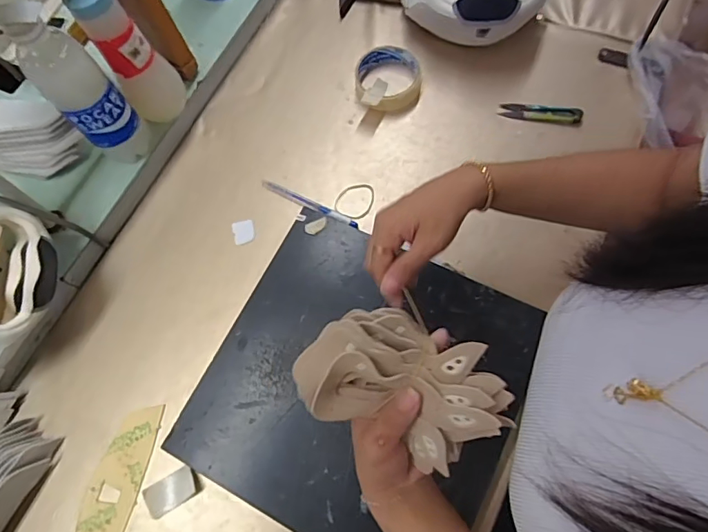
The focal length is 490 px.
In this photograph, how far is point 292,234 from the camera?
567 millimetres

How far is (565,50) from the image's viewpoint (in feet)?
2.120

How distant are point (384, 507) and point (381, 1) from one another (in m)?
0.643

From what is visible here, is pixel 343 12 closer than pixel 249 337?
No

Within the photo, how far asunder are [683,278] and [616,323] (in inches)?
2.14

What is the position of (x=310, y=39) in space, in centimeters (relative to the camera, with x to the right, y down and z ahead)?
(-6.0, -31.7, 69.2)

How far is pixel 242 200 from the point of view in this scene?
2.037 feet

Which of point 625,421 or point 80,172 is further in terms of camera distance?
point 80,172

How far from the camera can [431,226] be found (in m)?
0.419

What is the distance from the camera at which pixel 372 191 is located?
602 millimetres

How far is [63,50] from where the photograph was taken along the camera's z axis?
49.0cm

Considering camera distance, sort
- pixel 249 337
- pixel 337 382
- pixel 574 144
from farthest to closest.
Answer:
pixel 574 144 → pixel 249 337 → pixel 337 382

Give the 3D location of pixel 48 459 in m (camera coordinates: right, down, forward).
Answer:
(-0.320, 0.203, 0.518)

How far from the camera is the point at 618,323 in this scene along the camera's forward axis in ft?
0.979

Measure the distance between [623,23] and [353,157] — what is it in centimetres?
39.4

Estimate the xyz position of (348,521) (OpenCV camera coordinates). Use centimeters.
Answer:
(-0.5, 23.9, 46.3)

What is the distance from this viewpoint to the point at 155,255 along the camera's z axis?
60.4 cm

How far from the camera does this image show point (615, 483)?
25.0 cm

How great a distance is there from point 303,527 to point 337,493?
0.043 meters

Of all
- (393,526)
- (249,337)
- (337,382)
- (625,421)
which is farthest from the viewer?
(249,337)

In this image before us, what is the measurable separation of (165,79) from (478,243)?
1.431 ft

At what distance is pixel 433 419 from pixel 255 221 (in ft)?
1.174
